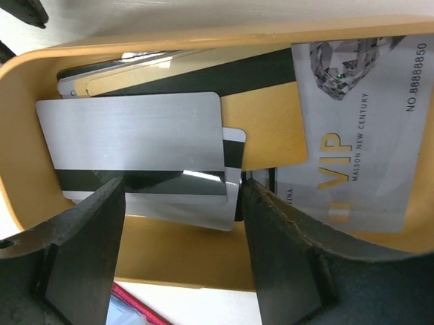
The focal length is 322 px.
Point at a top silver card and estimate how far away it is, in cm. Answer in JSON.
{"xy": [133, 128], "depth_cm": 14.1}
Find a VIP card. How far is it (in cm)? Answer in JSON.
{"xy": [362, 117], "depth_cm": 12.3}
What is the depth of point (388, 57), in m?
0.116
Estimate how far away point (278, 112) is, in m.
0.126
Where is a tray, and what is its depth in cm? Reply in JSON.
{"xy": [14, 95], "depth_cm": 12.8}
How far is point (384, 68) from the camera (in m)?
0.117
